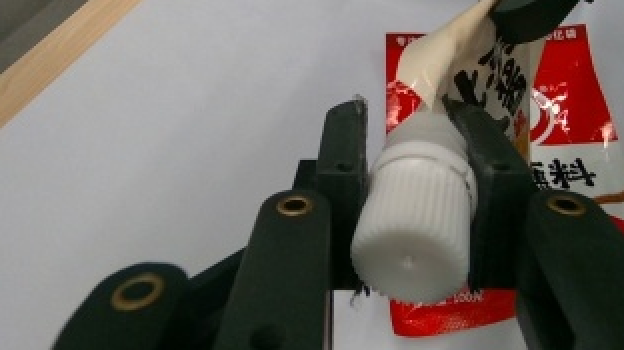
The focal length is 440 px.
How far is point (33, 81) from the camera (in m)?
0.413
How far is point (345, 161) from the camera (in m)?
0.082
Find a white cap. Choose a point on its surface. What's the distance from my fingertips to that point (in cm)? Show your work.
Where the fingertips would meet: at (395, 140), depth ≈ 11.4 cm
White cap: at (413, 231), depth ≈ 6.9 cm
Ahead = object depth - fingertip depth = 6.9 - 11.4 = -4.5 cm
Right of the fingertips ≈ -0.1 cm
Down from the fingertips ≈ 1.2 cm
Distance = √(ahead² + right² + down²) = √((-4.5)² + (-0.1)² + 1.2²) = 4.7 cm
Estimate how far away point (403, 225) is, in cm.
6.9
